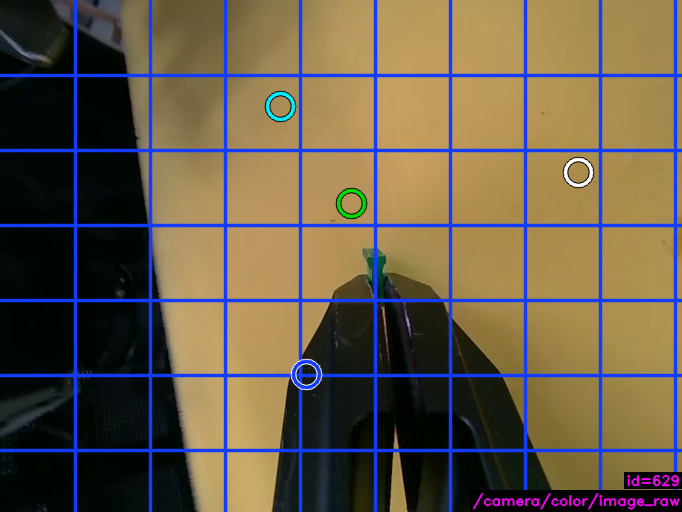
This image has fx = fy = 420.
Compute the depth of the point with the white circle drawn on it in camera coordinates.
Maybe 9.1 cm.
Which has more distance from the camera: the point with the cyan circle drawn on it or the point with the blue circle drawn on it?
The point with the cyan circle drawn on it lies farther out.
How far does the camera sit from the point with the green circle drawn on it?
About 12.9 cm from the camera.
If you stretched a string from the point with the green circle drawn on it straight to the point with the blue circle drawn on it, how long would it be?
Around 7.3 cm, point to point.
